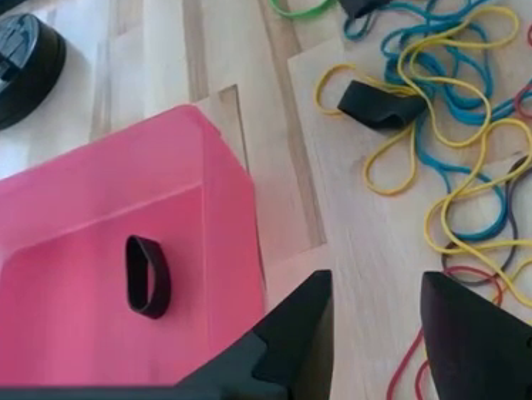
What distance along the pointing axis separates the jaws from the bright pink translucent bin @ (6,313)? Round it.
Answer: 20 cm
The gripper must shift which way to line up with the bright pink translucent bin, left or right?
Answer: left
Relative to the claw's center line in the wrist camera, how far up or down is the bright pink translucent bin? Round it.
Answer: down by 14 cm
